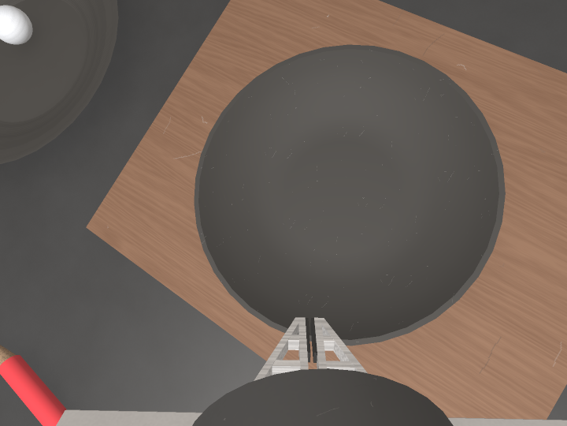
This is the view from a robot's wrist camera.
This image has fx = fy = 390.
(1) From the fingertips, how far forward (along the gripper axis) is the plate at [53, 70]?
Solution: 0.226 m.
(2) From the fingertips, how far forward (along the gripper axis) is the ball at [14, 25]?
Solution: 0.230 m.
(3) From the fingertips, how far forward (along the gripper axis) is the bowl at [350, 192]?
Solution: 0.117 m.
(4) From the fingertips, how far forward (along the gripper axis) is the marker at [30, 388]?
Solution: 0.072 m.
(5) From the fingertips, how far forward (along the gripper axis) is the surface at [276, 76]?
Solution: 0.146 m.
